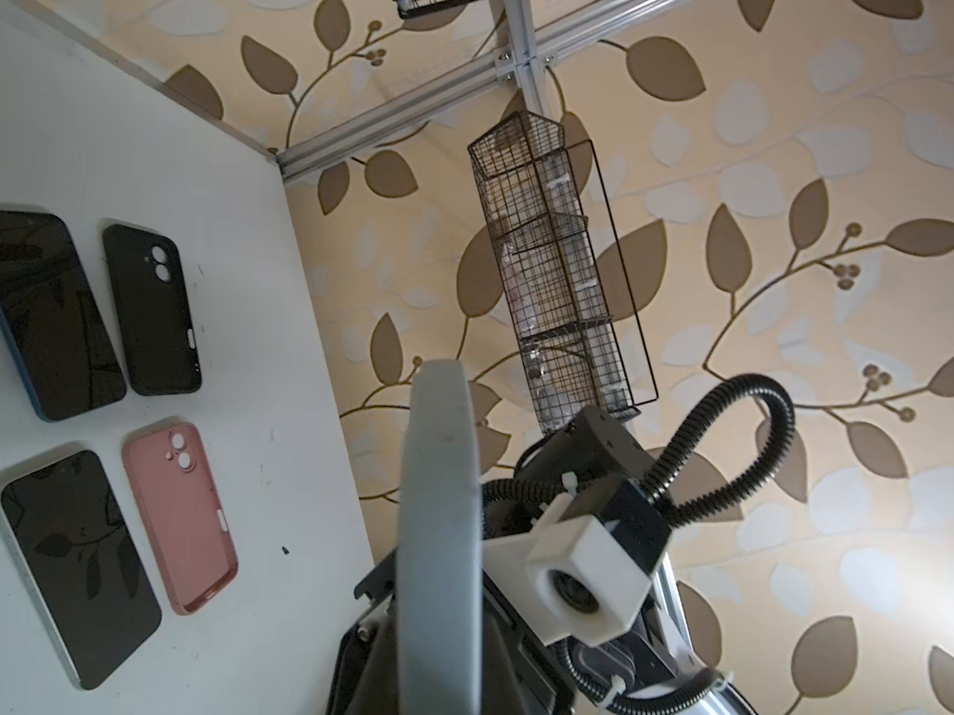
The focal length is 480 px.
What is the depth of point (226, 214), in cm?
60.4
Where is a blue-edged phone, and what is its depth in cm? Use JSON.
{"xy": [43, 315], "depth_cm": 35.6}
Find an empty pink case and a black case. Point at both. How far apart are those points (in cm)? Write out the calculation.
Empty pink case: pixel (182, 518), depth ≈ 43.0 cm
Black case: pixel (153, 308), depth ≈ 45.5 cm
Gap across the image ≈ 18.5 cm
Depth gap = 45.5 − 43.0 = 2.5 cm
Distance = √(gap across the image² + depth gap²) = √(18.5² + 2.5²) = 18.7 cm
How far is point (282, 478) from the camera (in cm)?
57.6
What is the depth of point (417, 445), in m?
0.070
